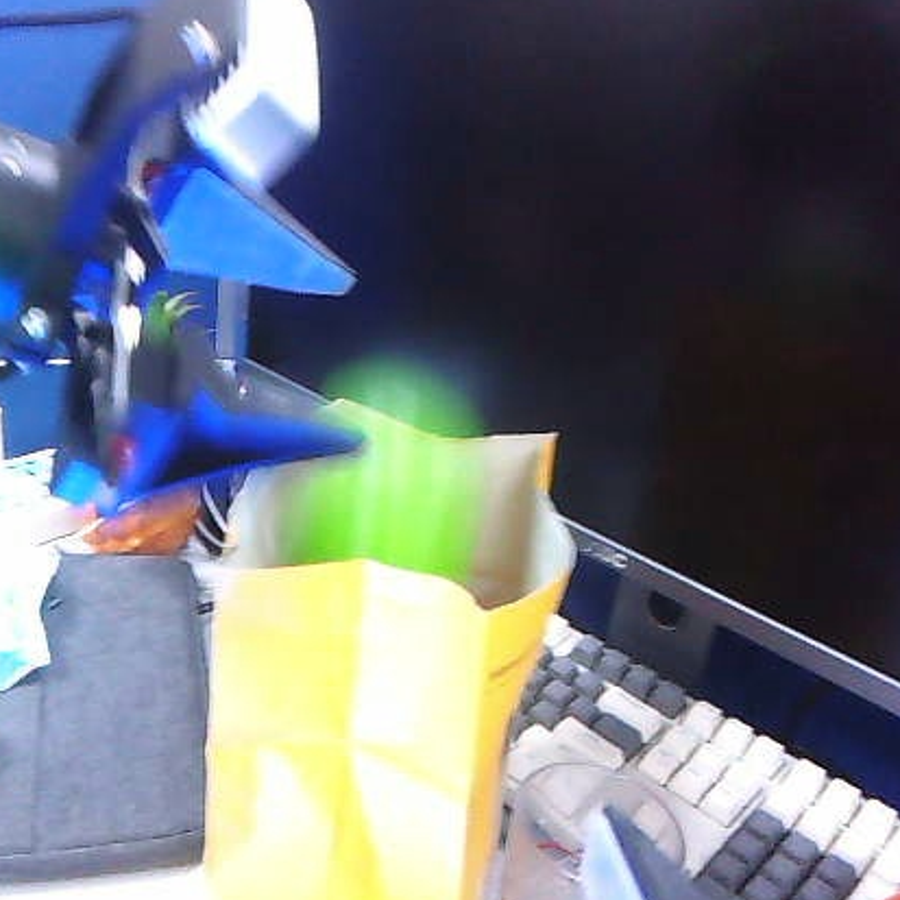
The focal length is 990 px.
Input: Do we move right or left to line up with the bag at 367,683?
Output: Right.
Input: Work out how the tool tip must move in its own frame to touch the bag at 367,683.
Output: Right: 1.0 inches / down: 5.6 inches / forward: 6.3 inches.
